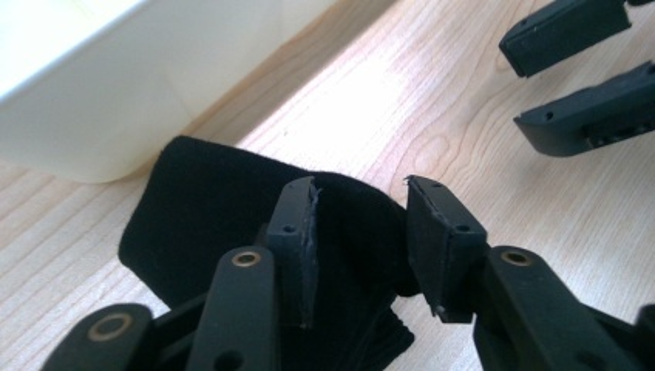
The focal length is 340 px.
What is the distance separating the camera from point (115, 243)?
144mm

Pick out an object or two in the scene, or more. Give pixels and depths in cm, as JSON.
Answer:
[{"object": "black cloth", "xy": [209, 209], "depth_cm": 10.4}]

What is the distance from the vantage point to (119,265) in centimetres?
14.2

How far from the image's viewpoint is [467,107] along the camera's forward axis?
0.176m

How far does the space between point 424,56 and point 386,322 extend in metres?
0.138

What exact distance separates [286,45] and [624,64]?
193 millimetres

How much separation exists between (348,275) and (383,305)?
0.055 ft

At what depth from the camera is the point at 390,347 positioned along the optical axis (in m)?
0.119

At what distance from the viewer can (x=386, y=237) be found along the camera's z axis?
10.8 cm

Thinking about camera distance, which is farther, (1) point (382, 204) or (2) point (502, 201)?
(2) point (502, 201)

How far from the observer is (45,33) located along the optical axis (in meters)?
0.146

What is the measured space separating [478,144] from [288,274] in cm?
13.5

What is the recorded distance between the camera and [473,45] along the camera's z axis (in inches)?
7.35

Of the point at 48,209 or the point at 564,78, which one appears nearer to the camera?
the point at 48,209

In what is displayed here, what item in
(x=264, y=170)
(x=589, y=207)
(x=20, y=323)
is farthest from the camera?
(x=589, y=207)

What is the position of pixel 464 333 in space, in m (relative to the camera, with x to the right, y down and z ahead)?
(0.060, 0.065, 0.147)

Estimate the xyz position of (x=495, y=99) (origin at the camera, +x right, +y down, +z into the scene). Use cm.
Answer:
(9.0, -4.6, 17.9)

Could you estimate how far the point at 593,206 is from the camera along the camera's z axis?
0.168 metres
